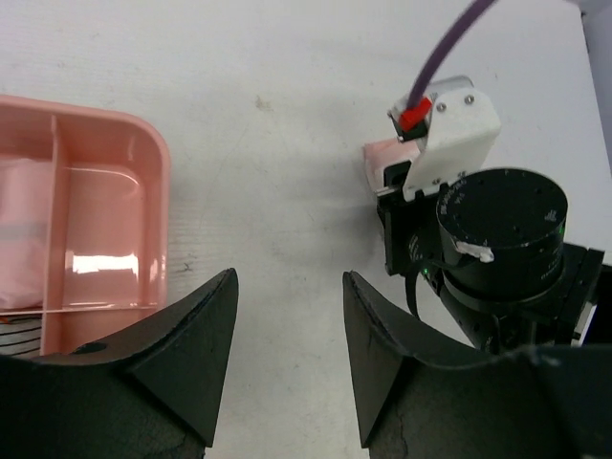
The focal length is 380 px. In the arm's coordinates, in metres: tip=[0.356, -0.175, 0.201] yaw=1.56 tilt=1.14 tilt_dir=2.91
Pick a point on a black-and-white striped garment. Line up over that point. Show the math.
Black-and-white striped garment: at (20, 330)
Going straight down, the gripper lands at: (203, 293)
Offset right in the picture ≈ -0.114 m
Offset up in the picture ≈ -0.028 m
Picture right, in the arm's axes = (cos(yaw), sin(yaw)) = (cos(1.56), sin(1.56)) = (0.011, 1.000)
Picture up, in the arm's axes = (-sin(yaw), cos(yaw)) = (-1.000, 0.011)
Move = offset right × picture right + offset up × picture up = -0.114 × (0.011, 1.000) + (-0.028) × (-1.000, 0.011) = (0.027, -0.114) m
Target = tip + move = (0.356, -0.175) + (0.027, -0.114) = (0.383, -0.289) m
Length of the move = √(0.027² + (-0.114)²) = 0.117 m
Lined up before moving (within 0.02 m)? 0.117 ≥ 0.02, so no
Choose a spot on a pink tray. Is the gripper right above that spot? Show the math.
Pink tray: at (107, 238)
Going straight down, the gripper lands at: (203, 293)
Offset right in the picture ≈ -0.075 m
Offset up in the picture ≈ 0.038 m
Picture right, in the arm's axes = (cos(yaw), sin(yaw)) = (cos(1.56), sin(1.56)) = (0.011, 1.000)
Picture up, in the arm's axes = (-sin(yaw), cos(yaw)) = (-1.000, 0.011)
Move = offset right × picture right + offset up × picture up = -0.075 × (0.011, 1.000) + 0.038 × (-1.000, 0.011) = (-0.039, -0.075) m
Target = tip + move = (0.356, -0.175) + (-0.039, -0.075) = (0.317, -0.250) m
Length of the move = √((-0.039)² + (-0.075)²) = 0.085 m
Lined up (within 0.02 m)? 0.085 ≥ 0.02, so no
